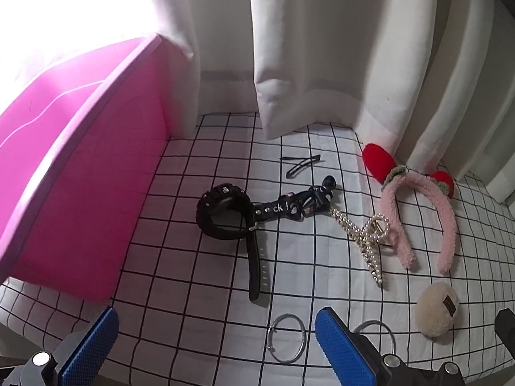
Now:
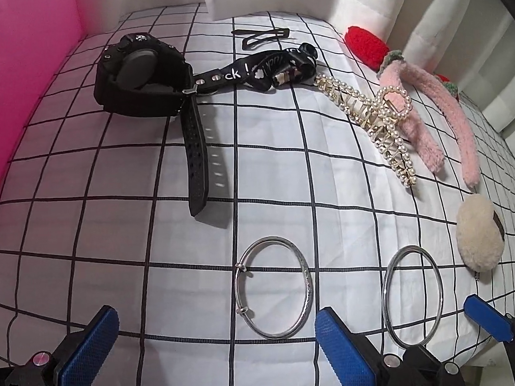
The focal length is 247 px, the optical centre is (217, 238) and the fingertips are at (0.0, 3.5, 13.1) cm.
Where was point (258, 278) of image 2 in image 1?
[279, 333]
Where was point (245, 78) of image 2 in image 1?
[285, 212]
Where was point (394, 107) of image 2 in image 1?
[378, 229]
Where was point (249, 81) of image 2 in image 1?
[288, 214]
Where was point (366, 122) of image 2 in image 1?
[358, 239]
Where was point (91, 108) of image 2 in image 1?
[188, 219]
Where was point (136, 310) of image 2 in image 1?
[217, 344]
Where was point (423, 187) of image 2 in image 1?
[394, 280]
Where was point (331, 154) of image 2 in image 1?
[330, 266]
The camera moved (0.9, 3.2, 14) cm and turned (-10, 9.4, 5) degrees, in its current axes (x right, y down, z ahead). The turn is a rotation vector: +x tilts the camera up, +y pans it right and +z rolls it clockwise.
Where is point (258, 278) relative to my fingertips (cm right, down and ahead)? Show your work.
In image 1: (279, 333)
Lens distortion: too large to triangulate
Estimated depth ≈ 12.9 cm
Right of the camera = (x - centre x) · depth / focal length = (258 - 217) · 12.9 / 247 = 2.1 cm
Down from the camera = (y - centre y) · depth / focal length = (278 - 238) · 12.9 / 247 = 2.1 cm
From the fingertips = (right, down, depth) - fingertips = (2.1, 2.1, 12.9) - (0.0, 3.5, 13.1) = (2.1, -1.4, -0.2) cm
Is that point where the fingertips would close? maybe
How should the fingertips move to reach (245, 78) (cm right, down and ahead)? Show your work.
In image 1: (285, 212)
Lens distortion: too large to triangulate
Estimated depth ≈ 15.9 cm
Right of the camera ≈ 2.1 cm
Down from the camera ≈ -12.3 cm
From the fingertips = (right, down, depth) - fingertips = (2.1, -12.3, 15.9) - (0.0, 3.5, 13.1) = (2.1, -15.8, 2.8) cm
Is that point where the fingertips would close? no
